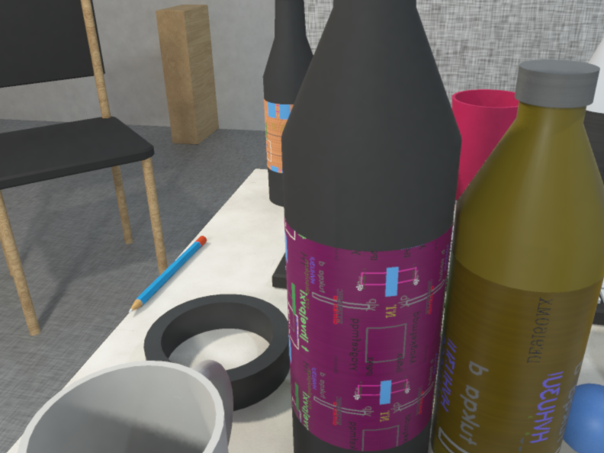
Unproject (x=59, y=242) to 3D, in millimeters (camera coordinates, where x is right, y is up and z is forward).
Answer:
(-876, -59, 2035)

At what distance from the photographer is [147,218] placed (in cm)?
220.3

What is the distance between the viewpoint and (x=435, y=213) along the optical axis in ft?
0.73

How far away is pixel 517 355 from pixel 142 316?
0.29m

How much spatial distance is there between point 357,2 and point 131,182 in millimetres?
2475

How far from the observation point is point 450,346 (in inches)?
10.96

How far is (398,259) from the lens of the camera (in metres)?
0.23

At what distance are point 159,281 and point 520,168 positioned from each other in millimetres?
330

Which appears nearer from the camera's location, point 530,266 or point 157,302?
point 530,266

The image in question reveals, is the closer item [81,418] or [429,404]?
[81,418]

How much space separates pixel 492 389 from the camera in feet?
0.86

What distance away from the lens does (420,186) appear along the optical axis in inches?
8.40

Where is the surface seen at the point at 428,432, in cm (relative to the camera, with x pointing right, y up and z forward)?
(6.6, -10.7, 29.4)

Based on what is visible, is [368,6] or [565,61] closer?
[368,6]

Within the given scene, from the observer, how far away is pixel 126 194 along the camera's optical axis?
7.965ft

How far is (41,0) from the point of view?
1602 mm

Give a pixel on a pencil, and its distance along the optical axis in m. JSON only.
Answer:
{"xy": [168, 274], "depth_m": 0.487}

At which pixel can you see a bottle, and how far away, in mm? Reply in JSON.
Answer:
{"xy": [524, 274], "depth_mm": 233}

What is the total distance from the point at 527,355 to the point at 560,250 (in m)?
0.05
